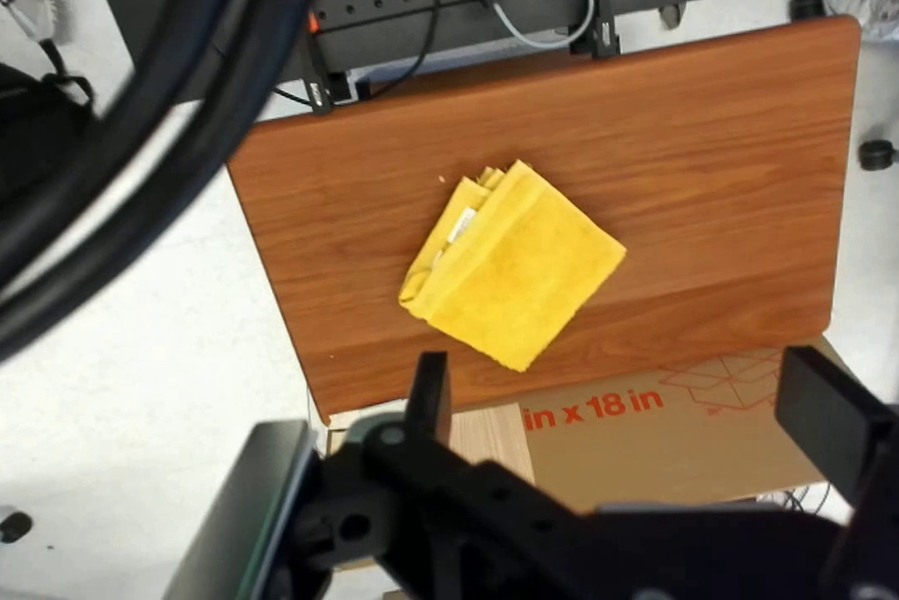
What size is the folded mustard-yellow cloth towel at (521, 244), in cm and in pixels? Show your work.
Actual size ≈ 18.7 cm
Edge pixels: (446, 333), (563, 195)
Size in pixels = sqrt((563 - 446)^2 + (333 - 195)^2) = 181 px
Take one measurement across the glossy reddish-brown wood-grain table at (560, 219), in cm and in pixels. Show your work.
Actual size ≈ 59.6 cm
Edge pixels: (268, 275), (846, 165)
Size in pixels = sqrt((846 - 268)^2 + (275 - 165)^2) = 588 px
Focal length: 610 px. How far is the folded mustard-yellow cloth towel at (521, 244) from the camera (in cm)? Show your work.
Distance from the camera = focal length * actual size / size in pixels = 610 * 18.7 / 181 = 63.0 cm
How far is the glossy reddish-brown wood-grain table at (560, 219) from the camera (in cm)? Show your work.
Distance from the camera = focal length * actual size / size in pixels = 610 * 59.6 / 588 = 61.8 cm
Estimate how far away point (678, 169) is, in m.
0.607
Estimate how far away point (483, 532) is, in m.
0.084
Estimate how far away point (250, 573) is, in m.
0.080
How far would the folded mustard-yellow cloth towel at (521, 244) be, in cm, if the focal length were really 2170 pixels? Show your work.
Distance from the camera = focal length * actual size / size in pixels = 2170 * 18.7 / 181 = 224.2 cm
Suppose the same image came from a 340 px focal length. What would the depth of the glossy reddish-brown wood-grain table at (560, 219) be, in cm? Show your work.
Distance from the camera = focal length * actual size / size in pixels = 340 * 59.6 / 588 = 34.5 cm
